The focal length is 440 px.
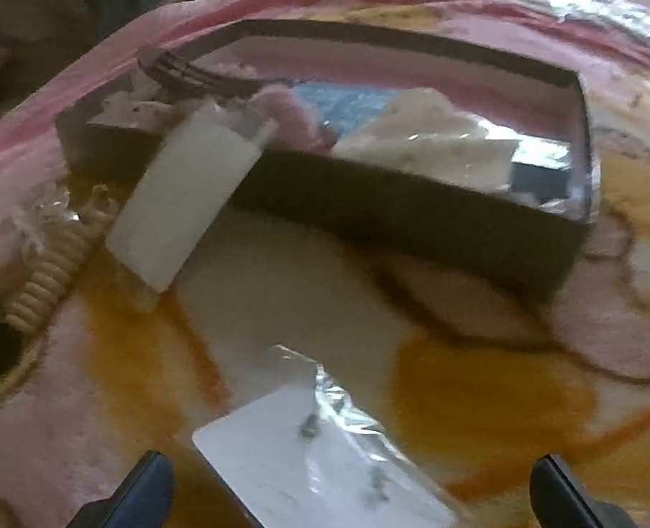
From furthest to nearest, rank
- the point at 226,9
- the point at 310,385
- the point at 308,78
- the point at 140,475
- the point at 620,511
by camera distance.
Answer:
1. the point at 226,9
2. the point at 308,78
3. the point at 310,385
4. the point at 140,475
5. the point at 620,511

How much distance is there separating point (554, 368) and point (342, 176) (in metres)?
0.106

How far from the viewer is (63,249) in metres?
0.167

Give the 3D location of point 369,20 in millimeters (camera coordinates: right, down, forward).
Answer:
(48, -301, 481)

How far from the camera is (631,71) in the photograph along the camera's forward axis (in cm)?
42.2

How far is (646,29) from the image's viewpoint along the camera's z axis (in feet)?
2.520

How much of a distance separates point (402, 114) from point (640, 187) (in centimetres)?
17.3

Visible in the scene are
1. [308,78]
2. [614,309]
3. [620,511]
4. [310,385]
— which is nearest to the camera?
[620,511]

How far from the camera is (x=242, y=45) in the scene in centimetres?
37.9

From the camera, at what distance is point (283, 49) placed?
374mm

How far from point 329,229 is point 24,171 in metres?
0.249

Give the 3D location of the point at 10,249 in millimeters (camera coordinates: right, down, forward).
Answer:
(-170, -15, 196)

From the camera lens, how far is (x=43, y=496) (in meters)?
0.101

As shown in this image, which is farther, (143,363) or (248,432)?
(143,363)

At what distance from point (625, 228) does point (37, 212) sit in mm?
299

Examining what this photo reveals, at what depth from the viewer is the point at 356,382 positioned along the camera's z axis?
135 mm

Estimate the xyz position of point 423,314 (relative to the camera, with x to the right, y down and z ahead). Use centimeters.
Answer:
(3.5, 1.8, 15.7)

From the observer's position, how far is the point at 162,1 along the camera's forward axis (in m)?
0.490

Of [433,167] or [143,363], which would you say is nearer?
[143,363]

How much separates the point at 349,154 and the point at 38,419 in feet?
0.498

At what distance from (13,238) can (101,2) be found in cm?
40.0

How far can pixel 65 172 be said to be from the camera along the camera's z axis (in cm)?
25.9

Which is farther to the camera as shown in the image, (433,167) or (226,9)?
(226,9)
